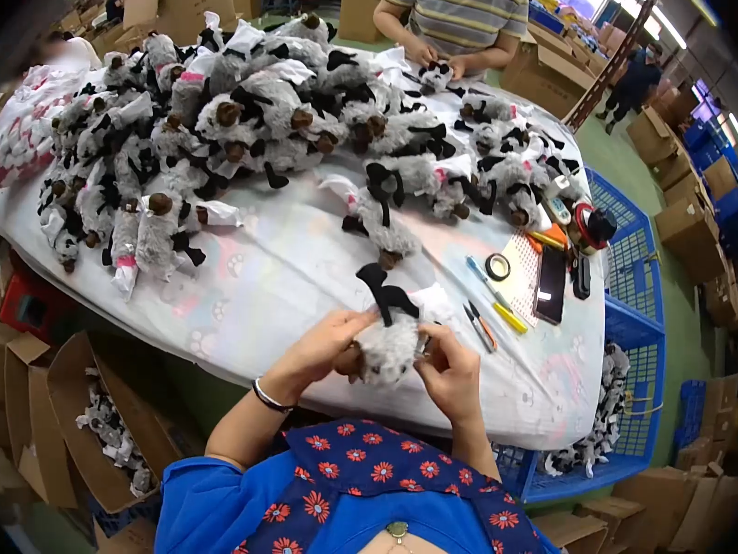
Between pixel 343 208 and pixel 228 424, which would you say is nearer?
pixel 228 424

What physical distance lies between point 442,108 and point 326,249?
559 millimetres

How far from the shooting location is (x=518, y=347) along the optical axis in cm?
47.0

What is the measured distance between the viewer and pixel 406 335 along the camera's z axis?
291 millimetres

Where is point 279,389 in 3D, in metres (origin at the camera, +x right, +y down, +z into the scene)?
(-0.102, 0.127, 0.293)

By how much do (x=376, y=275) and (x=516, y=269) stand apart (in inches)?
14.11

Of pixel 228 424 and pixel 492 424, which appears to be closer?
pixel 228 424

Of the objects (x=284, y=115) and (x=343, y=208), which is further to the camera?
(x=343, y=208)

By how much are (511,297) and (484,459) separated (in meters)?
0.314

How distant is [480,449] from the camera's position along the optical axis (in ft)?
1.001

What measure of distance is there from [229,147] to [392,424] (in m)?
0.534

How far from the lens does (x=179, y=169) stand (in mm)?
396

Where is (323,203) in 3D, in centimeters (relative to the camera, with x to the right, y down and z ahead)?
(-8.3, -13.7, 51.1)

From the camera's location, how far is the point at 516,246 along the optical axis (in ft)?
1.791

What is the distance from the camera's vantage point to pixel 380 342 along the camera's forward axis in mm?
270

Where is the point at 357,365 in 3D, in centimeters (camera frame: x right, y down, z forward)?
(-1.1, 8.7, 27.0)

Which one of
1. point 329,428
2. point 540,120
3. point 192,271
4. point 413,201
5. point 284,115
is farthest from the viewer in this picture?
point 540,120

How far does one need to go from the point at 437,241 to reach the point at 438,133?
8.28 inches

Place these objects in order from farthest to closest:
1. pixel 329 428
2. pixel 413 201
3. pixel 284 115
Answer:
pixel 413 201, pixel 284 115, pixel 329 428

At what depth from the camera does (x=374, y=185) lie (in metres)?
0.441

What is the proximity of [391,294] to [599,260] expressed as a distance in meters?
0.673

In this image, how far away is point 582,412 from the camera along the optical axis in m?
0.436

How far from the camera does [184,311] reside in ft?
1.340
